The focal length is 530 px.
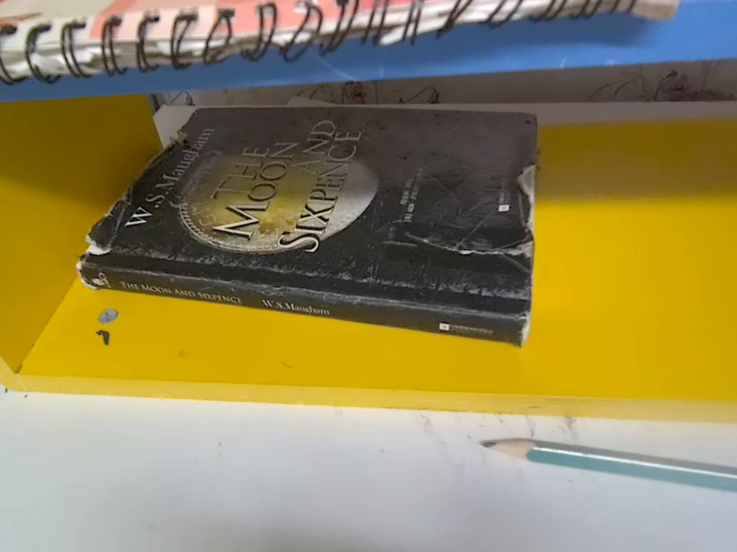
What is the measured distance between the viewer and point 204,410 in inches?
8.83

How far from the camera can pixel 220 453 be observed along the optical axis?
0.687ft

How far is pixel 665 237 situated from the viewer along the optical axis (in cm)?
27.0

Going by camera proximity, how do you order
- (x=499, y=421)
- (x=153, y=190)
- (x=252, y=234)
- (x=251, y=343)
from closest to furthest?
(x=499, y=421) < (x=251, y=343) < (x=252, y=234) < (x=153, y=190)

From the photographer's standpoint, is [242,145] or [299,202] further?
[242,145]

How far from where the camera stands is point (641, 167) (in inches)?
12.30

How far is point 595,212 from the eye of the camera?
28.7 cm

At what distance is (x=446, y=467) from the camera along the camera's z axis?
0.660ft

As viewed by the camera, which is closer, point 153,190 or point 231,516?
point 231,516

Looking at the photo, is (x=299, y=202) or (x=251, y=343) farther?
(x=299, y=202)

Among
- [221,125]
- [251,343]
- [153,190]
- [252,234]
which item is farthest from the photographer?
[221,125]

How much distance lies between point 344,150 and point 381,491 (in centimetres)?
18.6

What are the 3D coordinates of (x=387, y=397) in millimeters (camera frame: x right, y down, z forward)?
(7, 48, 218)

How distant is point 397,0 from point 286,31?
24mm

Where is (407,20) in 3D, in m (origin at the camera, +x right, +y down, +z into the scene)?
(0.007, -0.048, 0.112)

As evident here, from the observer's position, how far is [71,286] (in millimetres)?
270

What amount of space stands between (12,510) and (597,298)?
0.261m

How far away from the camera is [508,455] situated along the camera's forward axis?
0.204 m

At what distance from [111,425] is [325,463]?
98 millimetres

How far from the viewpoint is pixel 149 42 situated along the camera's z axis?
0.380 feet

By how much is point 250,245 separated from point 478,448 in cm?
13.7

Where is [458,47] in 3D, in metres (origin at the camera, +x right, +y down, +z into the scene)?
(0.019, -0.047, 0.122)

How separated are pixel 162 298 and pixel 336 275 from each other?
92 mm
